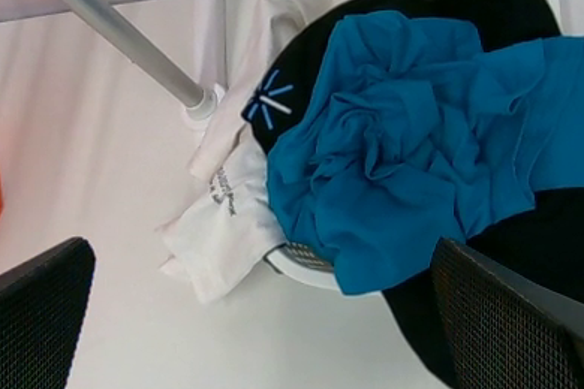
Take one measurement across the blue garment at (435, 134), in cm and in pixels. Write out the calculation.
Physical size: about 17.1 cm
Opposite edges: (388, 12), (474, 234)
Apparent size = sqrt((474 - 388)^2 + (234 - 12)^2) = 238 px
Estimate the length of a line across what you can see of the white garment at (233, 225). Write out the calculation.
Physical size: about 7.2 cm
Opposite edges: (200, 196), (267, 254)
Apparent size = sqrt((267 - 200)^2 + (254 - 196)^2) = 89 px
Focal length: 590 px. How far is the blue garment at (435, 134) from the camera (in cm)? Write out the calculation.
Distance = focal length * physical size / apparent size = 590 * 17.1 / 238 = 42.4 cm
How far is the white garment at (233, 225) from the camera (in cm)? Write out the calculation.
Distance = focal length * physical size / apparent size = 590 * 7.2 / 89 = 47.7 cm
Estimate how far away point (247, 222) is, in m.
0.470
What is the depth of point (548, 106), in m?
0.392
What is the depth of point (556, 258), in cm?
37.3
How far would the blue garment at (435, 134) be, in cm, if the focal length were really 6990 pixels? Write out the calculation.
Distance = focal length * physical size / apparent size = 6990 * 17.1 / 238 = 502.2 cm
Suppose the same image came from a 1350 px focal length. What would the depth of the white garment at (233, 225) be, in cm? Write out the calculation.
Distance = focal length * physical size / apparent size = 1350 * 7.2 / 89 = 109.2 cm
